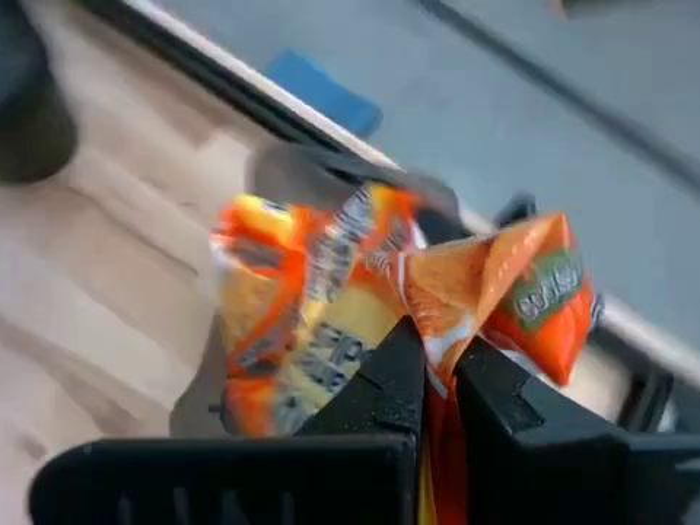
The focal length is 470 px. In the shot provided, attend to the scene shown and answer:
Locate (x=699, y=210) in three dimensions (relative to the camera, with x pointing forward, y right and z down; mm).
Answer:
(1364, 1073, -159)

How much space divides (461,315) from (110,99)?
0.42 m

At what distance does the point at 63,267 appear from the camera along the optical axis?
0.36m

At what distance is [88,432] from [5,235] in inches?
6.27

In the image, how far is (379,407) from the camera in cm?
6.5

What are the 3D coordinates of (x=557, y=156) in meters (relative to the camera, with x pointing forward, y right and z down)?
(1.396, 0.633, -0.322)

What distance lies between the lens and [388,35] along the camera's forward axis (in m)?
1.50

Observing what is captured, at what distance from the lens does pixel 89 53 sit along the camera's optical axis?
425 millimetres

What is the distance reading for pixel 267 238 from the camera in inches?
10.23

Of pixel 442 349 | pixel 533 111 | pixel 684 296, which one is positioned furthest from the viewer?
pixel 533 111

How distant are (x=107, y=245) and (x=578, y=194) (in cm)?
132.3

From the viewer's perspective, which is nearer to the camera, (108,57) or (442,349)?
(442,349)

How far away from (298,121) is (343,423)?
14.15 inches

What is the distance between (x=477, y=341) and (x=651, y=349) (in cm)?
33.3

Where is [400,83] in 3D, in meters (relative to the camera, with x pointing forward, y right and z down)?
(1.447, 0.156, -0.547)

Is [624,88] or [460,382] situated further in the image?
[624,88]

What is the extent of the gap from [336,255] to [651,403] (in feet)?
0.88

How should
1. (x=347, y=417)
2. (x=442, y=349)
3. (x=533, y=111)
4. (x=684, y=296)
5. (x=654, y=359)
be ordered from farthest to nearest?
(x=533, y=111) → (x=684, y=296) → (x=654, y=359) → (x=442, y=349) → (x=347, y=417)

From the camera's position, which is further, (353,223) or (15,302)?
(15,302)

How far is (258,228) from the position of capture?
0.856 ft

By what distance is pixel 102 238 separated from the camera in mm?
373

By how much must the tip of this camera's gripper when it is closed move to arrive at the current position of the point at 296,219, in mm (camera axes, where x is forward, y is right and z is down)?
(157, -49, -41)

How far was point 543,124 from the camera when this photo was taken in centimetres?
143.0

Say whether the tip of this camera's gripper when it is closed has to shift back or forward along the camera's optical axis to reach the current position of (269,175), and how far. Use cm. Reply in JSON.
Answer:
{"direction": "forward", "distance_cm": 20.1}

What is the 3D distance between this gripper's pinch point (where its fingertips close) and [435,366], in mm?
20

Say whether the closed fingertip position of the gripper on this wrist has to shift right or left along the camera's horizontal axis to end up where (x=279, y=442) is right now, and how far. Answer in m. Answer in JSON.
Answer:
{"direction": "left", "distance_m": 0.026}

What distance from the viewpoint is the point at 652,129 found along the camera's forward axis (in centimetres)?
144.8
